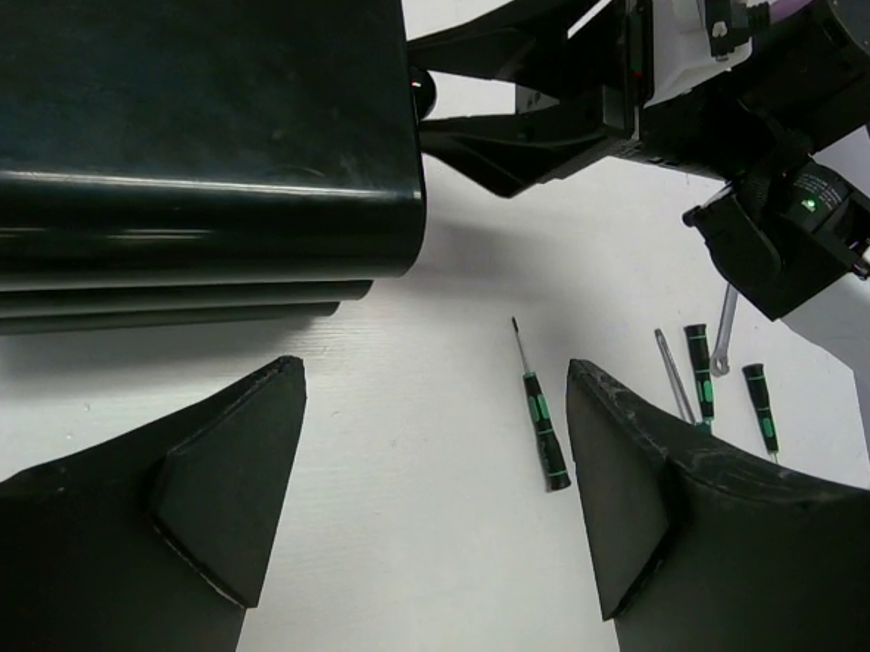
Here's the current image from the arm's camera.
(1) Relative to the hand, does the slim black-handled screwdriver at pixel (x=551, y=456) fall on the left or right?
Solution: Right.
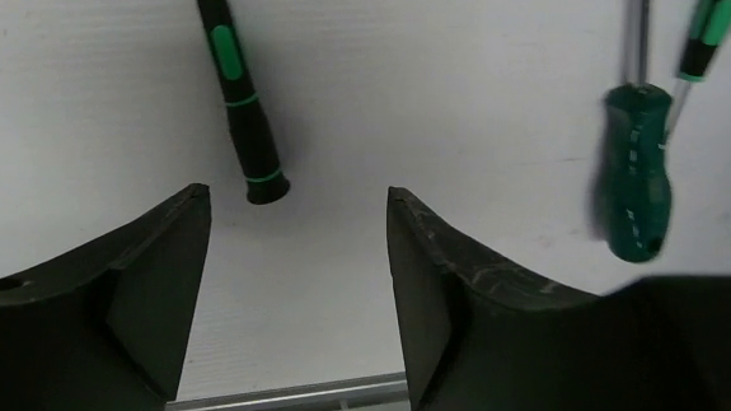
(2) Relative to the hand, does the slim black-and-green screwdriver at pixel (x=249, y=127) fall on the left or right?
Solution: Left.
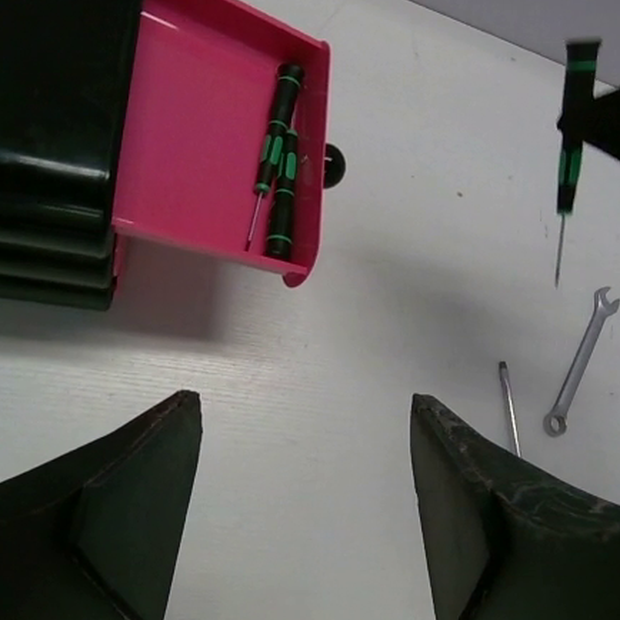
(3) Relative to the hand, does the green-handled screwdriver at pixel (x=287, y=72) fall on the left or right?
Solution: Left.
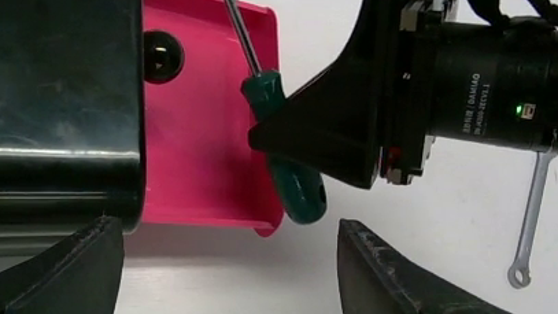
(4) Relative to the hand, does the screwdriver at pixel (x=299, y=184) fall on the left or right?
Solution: Right.
